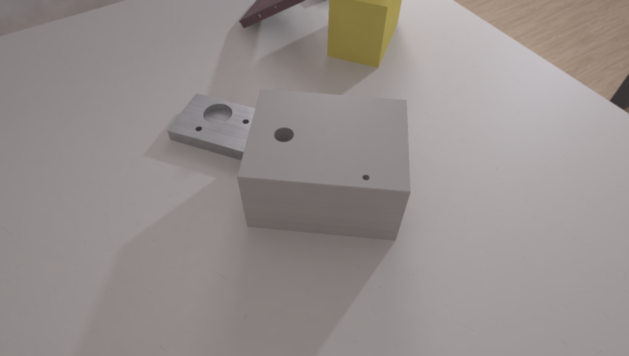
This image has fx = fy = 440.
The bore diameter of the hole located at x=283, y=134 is 0.7 inches.
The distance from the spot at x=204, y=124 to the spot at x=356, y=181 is 8.3 inches.
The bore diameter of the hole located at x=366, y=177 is 0.2 inches.
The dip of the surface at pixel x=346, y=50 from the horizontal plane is 90°.
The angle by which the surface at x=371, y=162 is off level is 0°.
